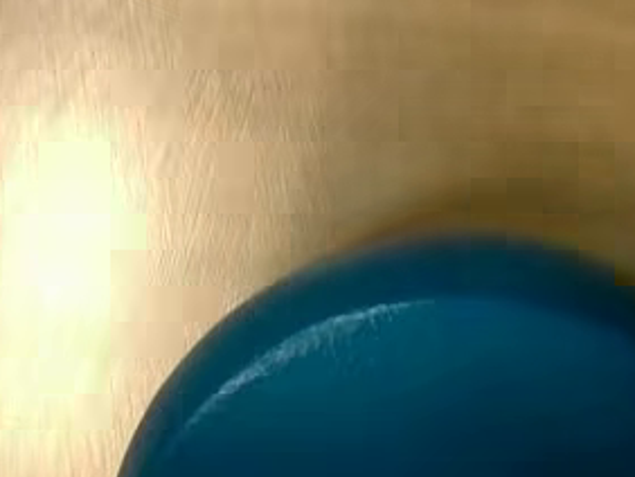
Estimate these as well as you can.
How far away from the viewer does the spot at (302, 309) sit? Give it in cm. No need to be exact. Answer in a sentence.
Looking through the camera, the spot at (302, 309) is about 7 cm away.
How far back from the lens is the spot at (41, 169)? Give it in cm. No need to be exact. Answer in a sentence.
The distance between the lens and the spot at (41, 169) is 11 cm.
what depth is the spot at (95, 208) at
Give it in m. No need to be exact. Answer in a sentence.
The distance from the camera to the spot at (95, 208) is 0.11 m.
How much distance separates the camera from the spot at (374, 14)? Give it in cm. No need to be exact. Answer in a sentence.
In this image, the depth of the spot at (374, 14) is roughly 10 cm.
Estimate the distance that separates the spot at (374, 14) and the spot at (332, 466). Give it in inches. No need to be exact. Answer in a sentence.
The spot at (374, 14) and the spot at (332, 466) sit about 2 in from each other.
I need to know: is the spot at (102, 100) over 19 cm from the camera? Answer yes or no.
no
